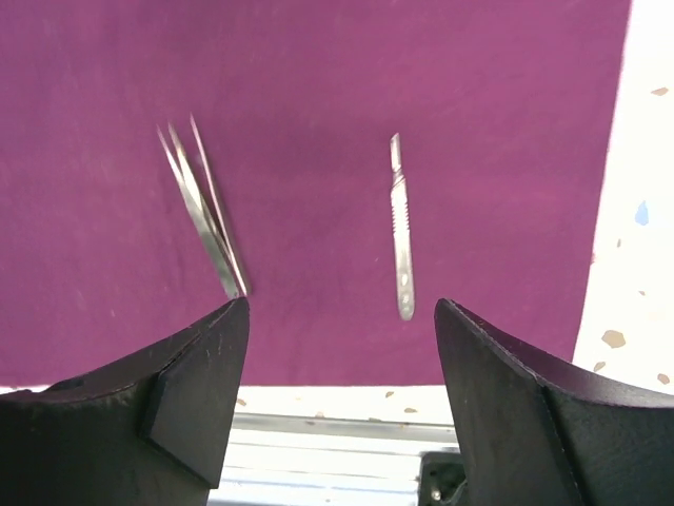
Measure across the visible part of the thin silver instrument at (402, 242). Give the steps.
Physical span ~ 13.7 cm
Opposite edges: (395, 134), (407, 319)
Span in pixels = sqrt((407 - 395)**2 + (319 - 134)**2) = 185 px
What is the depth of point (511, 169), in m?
0.27
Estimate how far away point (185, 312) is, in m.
0.33
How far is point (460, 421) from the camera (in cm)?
11.9
